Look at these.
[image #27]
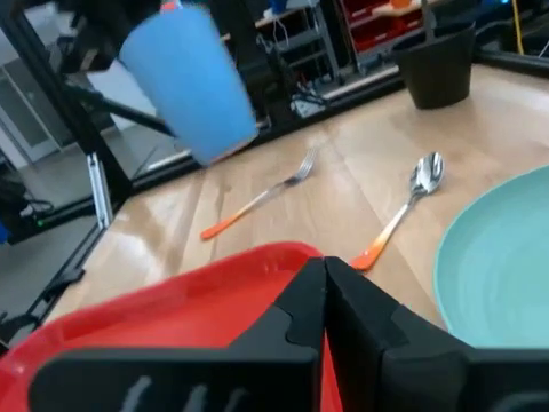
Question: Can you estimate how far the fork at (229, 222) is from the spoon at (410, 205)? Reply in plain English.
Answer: Measured point to point, the spoon at (410, 205) and the fork at (229, 222) are 0.228 m apart.

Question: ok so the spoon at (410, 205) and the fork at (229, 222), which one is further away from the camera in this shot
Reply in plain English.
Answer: Measured from the camera, the farther of the spoon at (410, 205) and the fork at (229, 222) is the fork.

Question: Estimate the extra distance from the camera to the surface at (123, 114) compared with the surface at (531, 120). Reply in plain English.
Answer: The offset in depth of the surface at (123, 114) relative to the surface at (531, 120) is 0.289 m.

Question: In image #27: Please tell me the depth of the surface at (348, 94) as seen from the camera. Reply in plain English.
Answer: Seen from the camera, the surface at (348, 94) lies at a depth of 0.719 m.

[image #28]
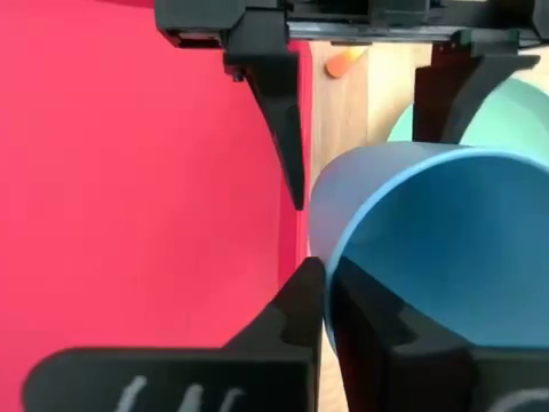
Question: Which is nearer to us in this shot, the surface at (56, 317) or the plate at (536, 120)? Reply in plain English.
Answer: From the camera's viewpoint, the closer of the surface at (56, 317) and the plate at (536, 120) is the surface at (56, 317).

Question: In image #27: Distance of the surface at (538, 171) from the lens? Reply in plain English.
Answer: From where the picture was taken, the surface at (538, 171) is about 0.277 m away.

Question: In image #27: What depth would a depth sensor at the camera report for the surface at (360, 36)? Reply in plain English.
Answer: The depth of the surface at (360, 36) is 3.677 m.

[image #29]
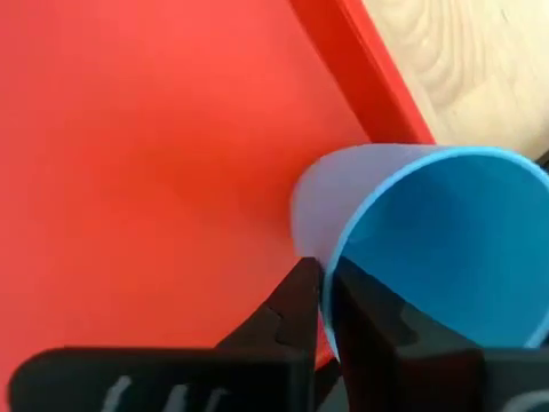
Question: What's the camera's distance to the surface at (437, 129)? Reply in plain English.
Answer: The camera sees the surface at (437, 129) at a depth of 0.202 m.

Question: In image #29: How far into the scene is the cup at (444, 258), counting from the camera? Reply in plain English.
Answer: The cup at (444, 258) appears at a camera distance of 0.146 m.

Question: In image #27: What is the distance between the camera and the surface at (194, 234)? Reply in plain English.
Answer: The surface at (194, 234) sits 0.494 m from the camera.

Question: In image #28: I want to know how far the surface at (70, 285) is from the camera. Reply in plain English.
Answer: The distance from the camera to the surface at (70, 285) comes out to 0.300 m.

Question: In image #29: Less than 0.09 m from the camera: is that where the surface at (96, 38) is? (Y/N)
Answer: N

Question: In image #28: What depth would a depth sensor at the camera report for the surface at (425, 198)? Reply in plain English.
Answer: From where the picture was taken, the surface at (425, 198) is about 0.159 m away.

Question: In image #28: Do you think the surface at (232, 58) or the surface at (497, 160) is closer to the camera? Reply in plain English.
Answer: The nearer to the camera, of the surface at (232, 58) and the surface at (497, 160), is the surface at (497, 160).

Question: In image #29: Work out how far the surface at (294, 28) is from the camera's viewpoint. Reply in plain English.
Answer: In camera coordinates, the surface at (294, 28) has a depth of 0.173 m.

